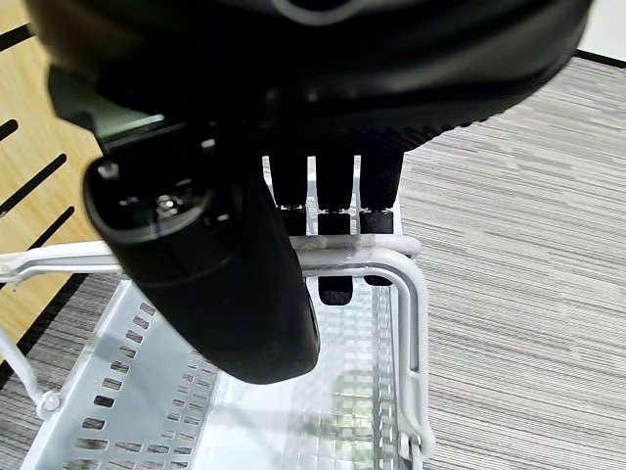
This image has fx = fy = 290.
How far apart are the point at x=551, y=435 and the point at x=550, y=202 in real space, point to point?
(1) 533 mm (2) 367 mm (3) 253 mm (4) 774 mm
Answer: 4
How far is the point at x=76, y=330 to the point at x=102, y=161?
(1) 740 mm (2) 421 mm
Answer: 1
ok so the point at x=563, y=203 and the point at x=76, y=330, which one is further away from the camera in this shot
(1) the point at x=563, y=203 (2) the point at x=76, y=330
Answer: 1
